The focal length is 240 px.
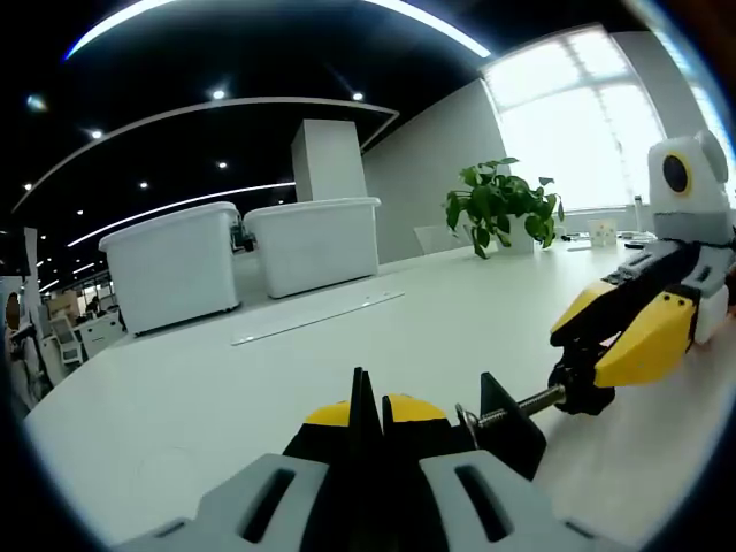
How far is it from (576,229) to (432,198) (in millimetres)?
1888

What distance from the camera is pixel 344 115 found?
117.23 inches

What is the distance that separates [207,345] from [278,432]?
26.6 centimetres

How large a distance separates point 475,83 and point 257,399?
3119 millimetres

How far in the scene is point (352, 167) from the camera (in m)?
2.86

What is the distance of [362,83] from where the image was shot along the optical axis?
2264mm

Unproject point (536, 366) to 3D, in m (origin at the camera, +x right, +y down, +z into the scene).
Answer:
(0.113, 0.060, 0.135)

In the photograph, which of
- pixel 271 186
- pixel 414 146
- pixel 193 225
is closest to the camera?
pixel 193 225

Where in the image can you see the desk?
(230,391)

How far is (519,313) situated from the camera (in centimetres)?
23.6

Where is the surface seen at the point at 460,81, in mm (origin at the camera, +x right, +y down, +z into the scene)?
(1002, -2347, 2015)

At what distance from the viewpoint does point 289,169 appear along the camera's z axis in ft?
14.29

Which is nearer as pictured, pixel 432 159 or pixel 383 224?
pixel 432 159

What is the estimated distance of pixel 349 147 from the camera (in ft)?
9.28

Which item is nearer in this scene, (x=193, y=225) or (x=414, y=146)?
(x=193, y=225)

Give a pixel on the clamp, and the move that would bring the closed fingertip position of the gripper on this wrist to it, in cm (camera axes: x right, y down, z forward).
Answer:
(506, 423), offset (4.9, 0.1, -5.8)

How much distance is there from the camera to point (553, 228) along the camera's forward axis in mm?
635

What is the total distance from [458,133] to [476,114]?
0.36 m

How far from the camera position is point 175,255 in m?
0.45
